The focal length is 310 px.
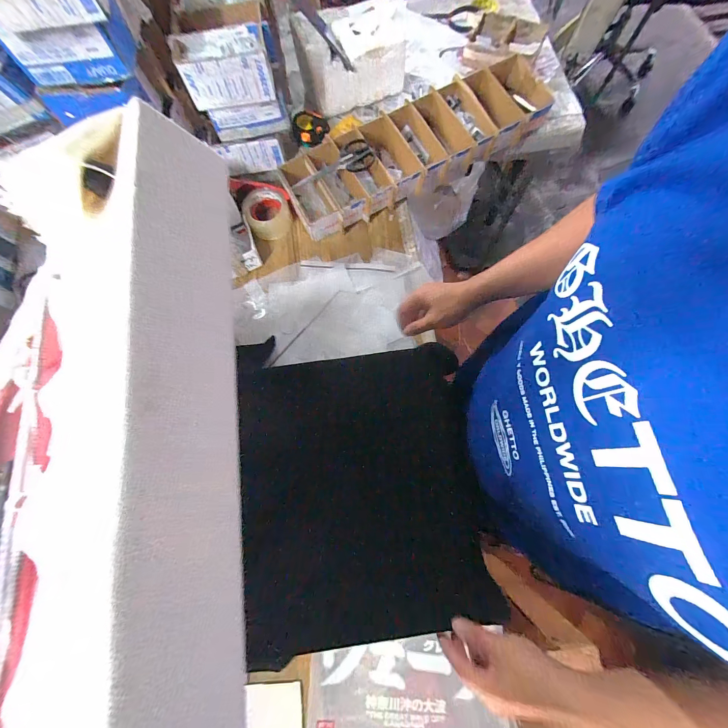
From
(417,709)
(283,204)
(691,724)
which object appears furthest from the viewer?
(283,204)

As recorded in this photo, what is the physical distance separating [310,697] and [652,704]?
46.3 cm

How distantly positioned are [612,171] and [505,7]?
1376 mm

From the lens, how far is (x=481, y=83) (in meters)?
0.719

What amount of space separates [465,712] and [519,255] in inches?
27.51

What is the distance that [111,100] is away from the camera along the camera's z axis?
1.692 feet

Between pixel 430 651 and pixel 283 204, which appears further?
pixel 283 204

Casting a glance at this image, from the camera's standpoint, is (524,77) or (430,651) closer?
(430,651)

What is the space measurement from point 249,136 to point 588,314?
78.3 cm

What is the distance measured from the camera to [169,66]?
0.590 m

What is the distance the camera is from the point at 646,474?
0.178 metres

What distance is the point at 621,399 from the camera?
0.624 ft

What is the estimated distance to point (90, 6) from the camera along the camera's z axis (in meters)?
0.387

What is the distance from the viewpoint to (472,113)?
719 millimetres

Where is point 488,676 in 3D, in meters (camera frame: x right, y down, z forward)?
(0.141, 0.352, 0.346)

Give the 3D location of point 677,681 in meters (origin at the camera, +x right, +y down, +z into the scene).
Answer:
(0.297, 0.302, 0.291)

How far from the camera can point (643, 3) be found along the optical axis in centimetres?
157.2

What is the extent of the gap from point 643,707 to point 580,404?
0.309 m

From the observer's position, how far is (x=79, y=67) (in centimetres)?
47.0

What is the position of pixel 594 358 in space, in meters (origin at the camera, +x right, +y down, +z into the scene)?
(0.155, -0.004, 0.207)

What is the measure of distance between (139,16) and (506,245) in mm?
1503

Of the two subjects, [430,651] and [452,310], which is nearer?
[452,310]

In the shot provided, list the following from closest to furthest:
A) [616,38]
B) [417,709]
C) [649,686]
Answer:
[649,686] < [417,709] < [616,38]
